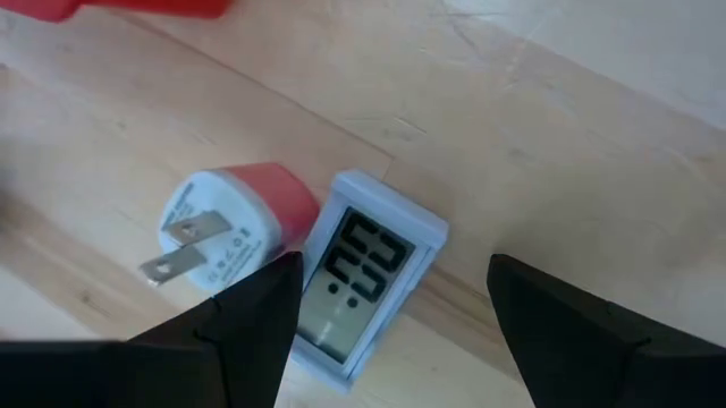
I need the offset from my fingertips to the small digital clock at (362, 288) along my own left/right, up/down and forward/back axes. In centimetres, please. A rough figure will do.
left: 1 cm, down: 1 cm and back: 0 cm
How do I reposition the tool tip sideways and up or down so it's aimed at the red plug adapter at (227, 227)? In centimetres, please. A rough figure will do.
left: 4 cm and up: 2 cm
